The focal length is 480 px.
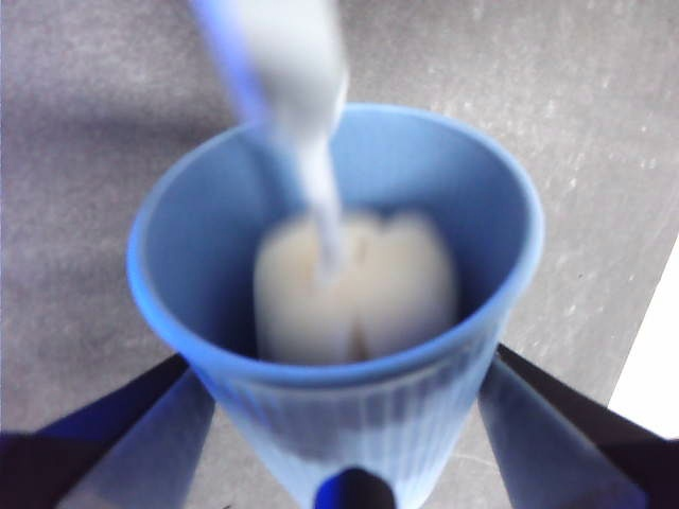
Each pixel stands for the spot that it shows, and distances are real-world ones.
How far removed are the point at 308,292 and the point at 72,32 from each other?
9.6 cm

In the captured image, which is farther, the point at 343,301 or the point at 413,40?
the point at 413,40

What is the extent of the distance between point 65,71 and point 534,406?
142 millimetres

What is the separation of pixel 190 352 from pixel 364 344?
0.149 feet

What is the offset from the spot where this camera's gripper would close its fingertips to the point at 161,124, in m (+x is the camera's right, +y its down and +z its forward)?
(-0.059, -0.067, 0.020)

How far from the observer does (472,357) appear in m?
0.08

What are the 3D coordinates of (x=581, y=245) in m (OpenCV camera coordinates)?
(0.212, -0.007, 0.435)

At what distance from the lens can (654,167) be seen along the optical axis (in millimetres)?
488

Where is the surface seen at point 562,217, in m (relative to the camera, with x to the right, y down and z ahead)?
(0.173, -0.028, 0.386)

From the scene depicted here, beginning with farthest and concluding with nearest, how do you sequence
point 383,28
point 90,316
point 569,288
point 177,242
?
point 569,288
point 383,28
point 90,316
point 177,242

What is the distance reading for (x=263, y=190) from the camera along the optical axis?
0.407 ft

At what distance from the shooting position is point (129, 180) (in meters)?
0.15

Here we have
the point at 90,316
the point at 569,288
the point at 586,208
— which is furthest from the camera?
the point at 569,288

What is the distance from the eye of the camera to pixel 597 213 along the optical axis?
43.2cm

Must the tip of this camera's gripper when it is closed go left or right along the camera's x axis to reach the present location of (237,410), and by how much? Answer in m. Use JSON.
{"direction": "left", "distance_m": 0.020}

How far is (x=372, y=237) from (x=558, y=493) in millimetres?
82

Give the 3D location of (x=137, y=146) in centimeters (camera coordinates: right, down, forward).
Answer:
(-6.6, -3.3, 15.1)

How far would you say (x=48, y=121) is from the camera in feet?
0.44

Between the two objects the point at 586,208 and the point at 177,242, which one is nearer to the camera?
the point at 177,242

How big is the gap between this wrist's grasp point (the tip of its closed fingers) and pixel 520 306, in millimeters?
296

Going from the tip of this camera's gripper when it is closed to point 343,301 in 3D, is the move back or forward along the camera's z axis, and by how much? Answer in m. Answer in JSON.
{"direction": "back", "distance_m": 0.020}

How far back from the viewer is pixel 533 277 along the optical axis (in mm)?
390

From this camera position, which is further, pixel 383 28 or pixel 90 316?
pixel 383 28

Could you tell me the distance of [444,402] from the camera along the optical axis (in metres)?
0.09

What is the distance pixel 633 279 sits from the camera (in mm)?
582

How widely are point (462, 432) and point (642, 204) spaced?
517mm

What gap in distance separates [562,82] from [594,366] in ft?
1.41
